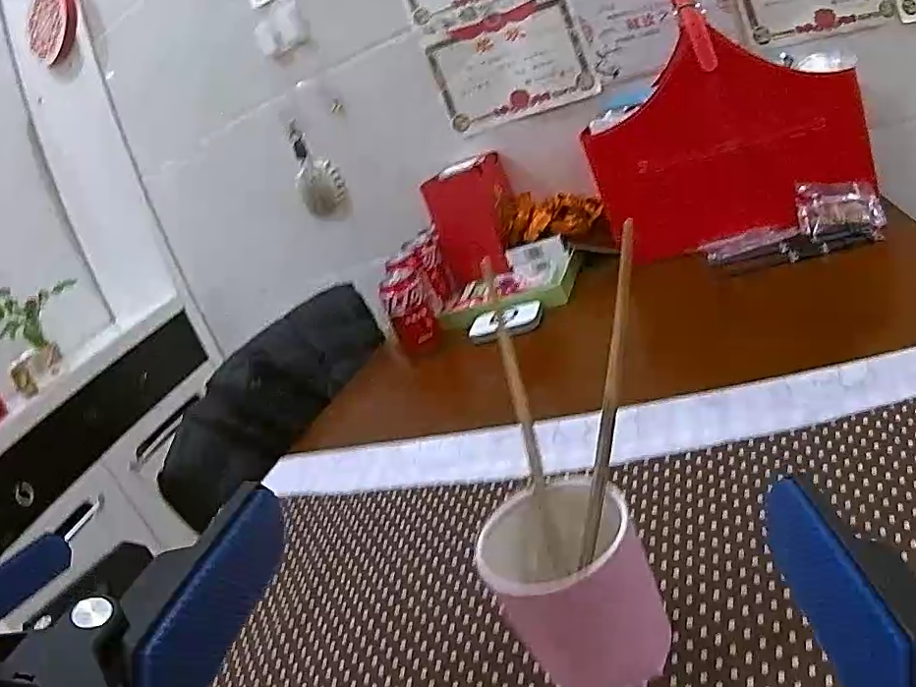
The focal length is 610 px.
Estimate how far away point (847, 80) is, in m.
0.698
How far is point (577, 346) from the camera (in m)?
0.709
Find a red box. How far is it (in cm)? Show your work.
Location: (465, 200)
Opposite edges: (457, 163), (489, 259)
Span in pixels = √((489 - 457)² + (259 - 163)²) = 101 px
Actual span ≈ 16.5 cm
Depth = focal length × actual span / span in pixels = 610 × 16.5 / 101 = 99.7 cm
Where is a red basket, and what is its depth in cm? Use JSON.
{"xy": [711, 159], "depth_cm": 79.1}
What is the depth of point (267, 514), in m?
0.101
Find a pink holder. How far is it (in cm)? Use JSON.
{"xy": [597, 630], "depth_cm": 26.7}
